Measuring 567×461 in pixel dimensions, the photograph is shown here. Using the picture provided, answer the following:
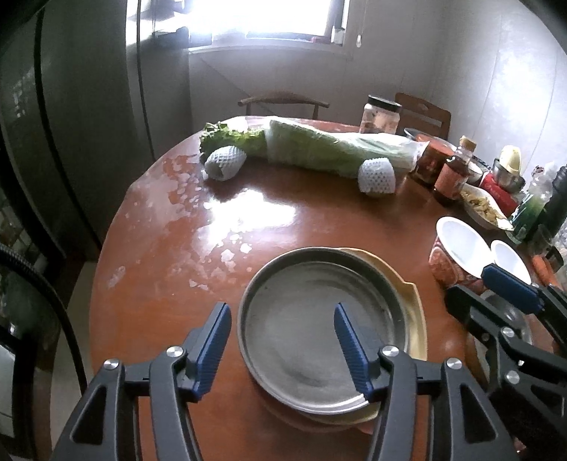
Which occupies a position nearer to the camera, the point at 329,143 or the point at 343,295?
the point at 343,295

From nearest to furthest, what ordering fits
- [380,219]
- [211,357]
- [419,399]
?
[211,357]
[419,399]
[380,219]

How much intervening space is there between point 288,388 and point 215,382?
0.214 ft

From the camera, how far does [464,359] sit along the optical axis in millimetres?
170

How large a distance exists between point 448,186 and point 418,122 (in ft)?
3.27

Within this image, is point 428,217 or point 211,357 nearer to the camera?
point 211,357

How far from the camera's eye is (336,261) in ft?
0.67

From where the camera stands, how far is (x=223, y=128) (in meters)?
0.38

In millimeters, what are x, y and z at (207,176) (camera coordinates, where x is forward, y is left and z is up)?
(372, 131, 95)

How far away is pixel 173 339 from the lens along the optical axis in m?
0.18

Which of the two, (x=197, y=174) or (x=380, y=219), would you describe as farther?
(x=197, y=174)

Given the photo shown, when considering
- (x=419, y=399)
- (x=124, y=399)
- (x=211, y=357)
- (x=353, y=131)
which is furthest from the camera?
(x=353, y=131)

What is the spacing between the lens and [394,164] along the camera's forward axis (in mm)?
368

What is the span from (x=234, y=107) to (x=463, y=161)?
1.20 metres

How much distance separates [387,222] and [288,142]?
0.20 metres

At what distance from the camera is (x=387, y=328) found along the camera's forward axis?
17.2cm

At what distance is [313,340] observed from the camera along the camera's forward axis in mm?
168

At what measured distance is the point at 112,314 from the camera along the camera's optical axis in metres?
0.18

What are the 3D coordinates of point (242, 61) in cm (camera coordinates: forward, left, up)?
(99.7, 22.4, 94.3)

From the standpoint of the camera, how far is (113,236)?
0.26 meters

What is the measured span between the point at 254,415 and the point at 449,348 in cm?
21.9

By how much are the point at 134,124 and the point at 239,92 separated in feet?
2.38

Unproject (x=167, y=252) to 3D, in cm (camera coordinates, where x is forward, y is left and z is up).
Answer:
(24.9, 13.9, -2.5)
